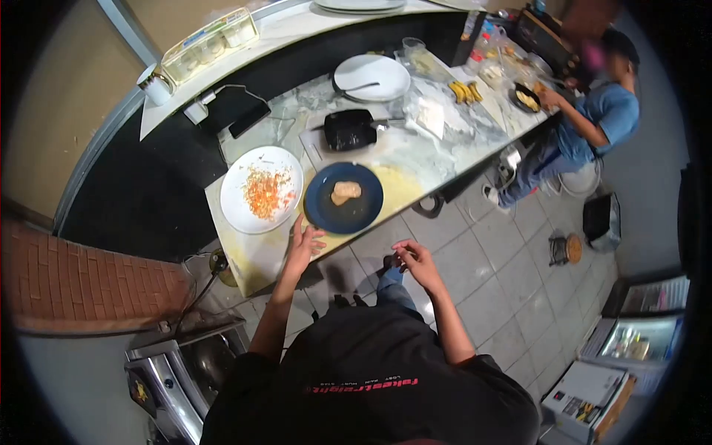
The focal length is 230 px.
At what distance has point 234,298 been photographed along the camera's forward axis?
137.0 centimetres

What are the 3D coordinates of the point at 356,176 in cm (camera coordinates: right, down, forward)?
(2.0, -12.3, 60.9)

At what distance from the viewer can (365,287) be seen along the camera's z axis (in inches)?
57.15

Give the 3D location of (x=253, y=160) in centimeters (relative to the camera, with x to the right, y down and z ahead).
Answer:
(-30.4, -19.5, 66.1)

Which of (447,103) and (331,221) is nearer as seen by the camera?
(331,221)

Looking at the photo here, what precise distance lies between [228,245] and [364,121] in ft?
1.81

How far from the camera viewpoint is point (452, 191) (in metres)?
1.53

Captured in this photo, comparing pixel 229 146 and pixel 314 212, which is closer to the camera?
pixel 314 212

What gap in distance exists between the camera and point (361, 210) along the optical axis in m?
0.61

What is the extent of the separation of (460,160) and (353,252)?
99.0 centimetres

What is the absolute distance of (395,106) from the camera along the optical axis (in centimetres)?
69.3

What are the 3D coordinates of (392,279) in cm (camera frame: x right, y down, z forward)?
(20.1, 26.2, 101.3)

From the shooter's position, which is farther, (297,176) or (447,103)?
(447,103)

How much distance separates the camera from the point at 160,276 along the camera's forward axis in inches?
43.42

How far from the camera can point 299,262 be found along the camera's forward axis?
46.5 centimetres

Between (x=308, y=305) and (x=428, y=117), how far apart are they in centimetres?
131.3

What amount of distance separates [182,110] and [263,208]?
38.2cm

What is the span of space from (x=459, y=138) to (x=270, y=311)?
742 mm

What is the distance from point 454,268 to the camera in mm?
1396

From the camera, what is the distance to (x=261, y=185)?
2.031ft

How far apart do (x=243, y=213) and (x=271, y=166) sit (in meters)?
0.17
